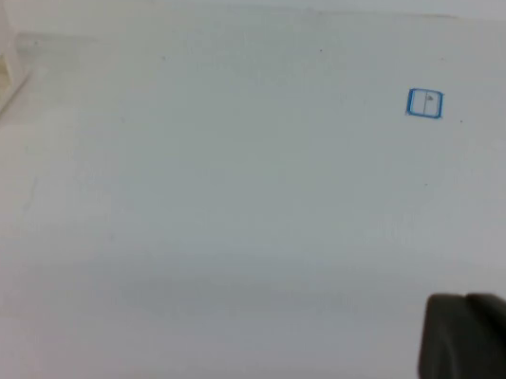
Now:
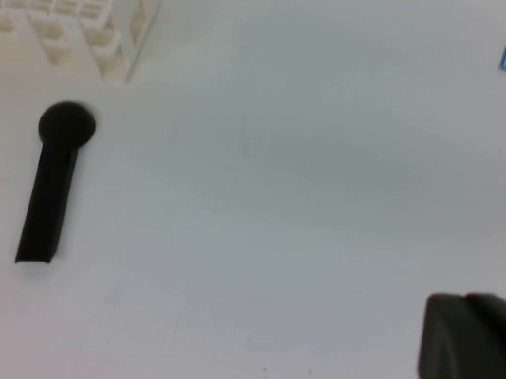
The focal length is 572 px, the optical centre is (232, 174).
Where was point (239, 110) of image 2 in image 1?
[119, 164]
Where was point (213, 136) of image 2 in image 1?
[85, 192]
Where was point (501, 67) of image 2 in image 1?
[408, 112]
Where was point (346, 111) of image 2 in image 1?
[247, 158]
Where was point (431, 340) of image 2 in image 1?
on the gripper
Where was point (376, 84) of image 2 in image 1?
[277, 133]
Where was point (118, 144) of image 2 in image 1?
out of view
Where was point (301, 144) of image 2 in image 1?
[195, 192]
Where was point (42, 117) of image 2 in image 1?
out of view
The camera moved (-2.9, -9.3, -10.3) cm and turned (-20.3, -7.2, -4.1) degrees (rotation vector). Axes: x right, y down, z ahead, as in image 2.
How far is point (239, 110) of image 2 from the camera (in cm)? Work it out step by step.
Same point in image 1: (119, 164)
Lens distortion: small
With the camera's turn undone = (119, 164) rotated by (20.3, 7.2, 4.1) degrees = (196, -53)
Disparity in y = -53 - 110 = -163 px
Pixels from centre = -53 - 174 = -227 px
Depth = (focal length * move down - pixels from centre * move ahead) / disparity = (572 * (-9.3) - (-227) * (-10.3)) / (-163) = (-5319.6 - 2338.1) / (-163) = -7657.7 / (-163) = 47.0 cm
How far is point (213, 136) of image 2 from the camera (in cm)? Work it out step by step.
Same point in image 1: (85, 192)
Lens distortion: small
With the camera's turn undone = (85, 192) rotated by (20.3, 7.2, 4.1) degrees = (161, -24)
Disparity in y = -24 - 136 = -160 px
Pixels from centre = -24 - 174 = -198 px
Depth = (focal length * move down - pixels from centre * move ahead) / disparity = (572 * (-9.3) - (-198) * (-10.3)) / (-160) = (-5319.6 - 2039.4) / (-160) = -7359 / (-160) = 46.0 cm
